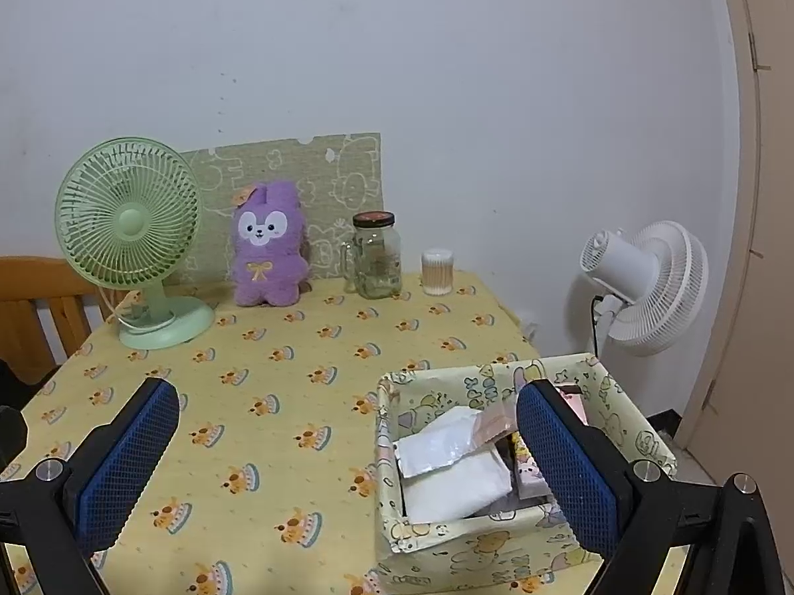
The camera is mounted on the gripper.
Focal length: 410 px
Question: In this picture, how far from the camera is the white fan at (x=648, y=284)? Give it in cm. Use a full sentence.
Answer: The white fan at (x=648, y=284) has a depth from the camera of 64.3 centimeters.

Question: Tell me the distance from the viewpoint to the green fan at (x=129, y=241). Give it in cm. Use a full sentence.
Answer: Along the camera's viewing axis, the green fan at (x=129, y=241) is 49.6 centimeters out.

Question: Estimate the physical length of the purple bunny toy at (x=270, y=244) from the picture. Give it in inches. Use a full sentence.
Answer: The object referred to as the purple bunny toy at (x=270, y=244) is roughly 8.9 inches long.

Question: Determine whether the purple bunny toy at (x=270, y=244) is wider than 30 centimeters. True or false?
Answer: false

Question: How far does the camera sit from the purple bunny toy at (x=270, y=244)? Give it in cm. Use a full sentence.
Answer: The camera is separated from the purple bunny toy at (x=270, y=244) by 69.3 centimeters.

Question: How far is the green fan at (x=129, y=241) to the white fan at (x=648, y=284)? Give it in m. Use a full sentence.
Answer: The straight-line distance between the green fan at (x=129, y=241) and the white fan at (x=648, y=284) is 0.895 meters.

